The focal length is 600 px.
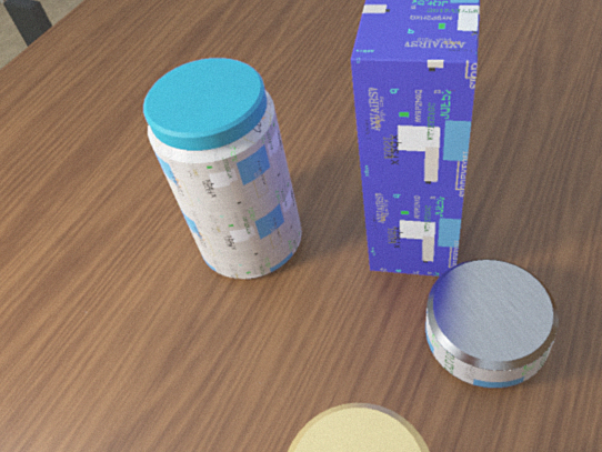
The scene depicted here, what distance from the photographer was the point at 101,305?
1.573 feet

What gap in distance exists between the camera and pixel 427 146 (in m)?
0.350

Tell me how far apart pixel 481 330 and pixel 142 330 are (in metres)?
0.248

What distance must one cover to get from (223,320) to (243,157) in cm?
14.0

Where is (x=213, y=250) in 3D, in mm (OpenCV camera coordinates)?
(-64, 18, 448)

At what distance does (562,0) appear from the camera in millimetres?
653

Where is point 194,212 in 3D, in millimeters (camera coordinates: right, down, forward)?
(-73, -9, 417)

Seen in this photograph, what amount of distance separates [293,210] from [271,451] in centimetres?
17.2

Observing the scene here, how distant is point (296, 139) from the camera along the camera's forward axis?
569mm

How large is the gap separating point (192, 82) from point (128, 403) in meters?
0.223

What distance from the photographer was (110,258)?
0.509m

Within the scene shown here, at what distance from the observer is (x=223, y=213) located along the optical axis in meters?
0.409

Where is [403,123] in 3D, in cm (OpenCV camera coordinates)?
(5.9, -5.8, 34.0)

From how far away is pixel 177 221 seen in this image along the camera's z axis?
0.524 meters

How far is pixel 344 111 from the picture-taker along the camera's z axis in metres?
0.585

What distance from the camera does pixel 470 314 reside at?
0.389 meters
